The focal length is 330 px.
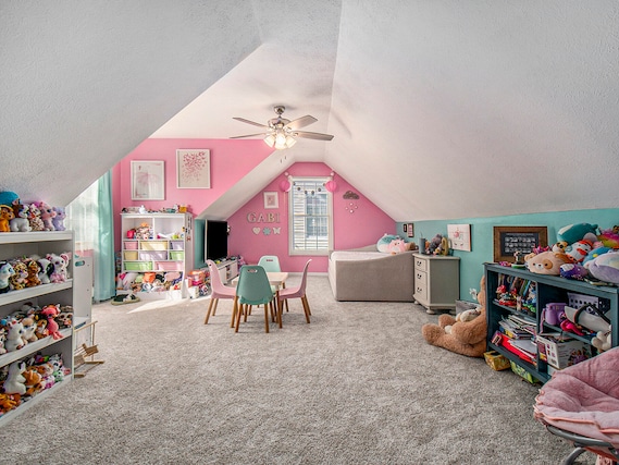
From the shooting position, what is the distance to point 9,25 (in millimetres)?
1299

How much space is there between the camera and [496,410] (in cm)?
198

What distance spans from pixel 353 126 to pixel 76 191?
2.93 meters

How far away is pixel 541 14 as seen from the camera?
4.39 ft

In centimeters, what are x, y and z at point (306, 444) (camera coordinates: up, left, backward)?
(-108, 2, -170)

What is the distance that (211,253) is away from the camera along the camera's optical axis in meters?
5.97

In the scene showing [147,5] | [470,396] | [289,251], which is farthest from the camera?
[289,251]

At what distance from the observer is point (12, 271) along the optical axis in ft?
6.85

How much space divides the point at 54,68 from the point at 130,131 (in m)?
0.93

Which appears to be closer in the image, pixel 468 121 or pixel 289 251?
pixel 468 121

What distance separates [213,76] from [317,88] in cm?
127

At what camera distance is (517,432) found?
1.76m

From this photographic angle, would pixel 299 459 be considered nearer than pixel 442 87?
Yes

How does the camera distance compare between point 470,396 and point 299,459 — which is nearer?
point 299,459

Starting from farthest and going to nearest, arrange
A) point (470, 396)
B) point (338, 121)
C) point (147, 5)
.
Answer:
point (338, 121) > point (470, 396) > point (147, 5)

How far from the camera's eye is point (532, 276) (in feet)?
7.14

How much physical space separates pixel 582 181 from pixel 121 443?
3.03 metres

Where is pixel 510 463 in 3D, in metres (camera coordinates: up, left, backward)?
(-1.07, -0.93, -1.53)

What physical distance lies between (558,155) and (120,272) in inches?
225

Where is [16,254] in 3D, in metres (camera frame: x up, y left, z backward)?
(-0.16, 2.15, -2.47)

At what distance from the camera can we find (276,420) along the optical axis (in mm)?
1917

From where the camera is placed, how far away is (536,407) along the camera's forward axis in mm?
1336

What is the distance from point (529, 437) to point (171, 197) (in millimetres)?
5283
